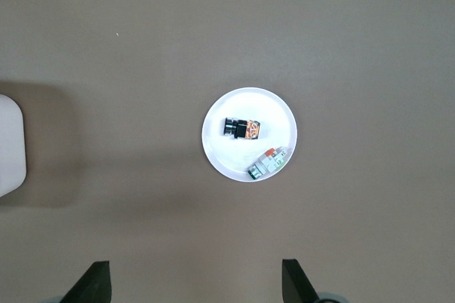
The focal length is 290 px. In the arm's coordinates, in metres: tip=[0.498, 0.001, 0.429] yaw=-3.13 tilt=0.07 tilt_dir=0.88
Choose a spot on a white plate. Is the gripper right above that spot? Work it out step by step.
White plate: at (231, 154)
Where the gripper would land: (217, 152)
Error right in the picture ≈ 0.027 m
Error up in the picture ≈ -0.005 m
Picture right, in the arm's axes = (cos(yaw), sin(yaw)) = (cos(-3.13), sin(-3.13)) = (-1.000, -0.012)
Picture up, in the arm's axes = (-sin(yaw), cos(yaw)) = (0.012, -1.000)
Move = error right * picture right + error up * picture up = 0.027 * (-1.000, -0.012) + (-0.005) * (0.012, -1.000) = (-0.027, 0.005) m
Goal = tip + move = (0.498, 0.001) + (-0.027, 0.005) = (0.471, 0.006) m
Distance to move = sqrt((-0.027)^2 + 0.005^2) = 0.027 m
Lined up (within 0.02 m)? 0.027 >= 0.02, so no
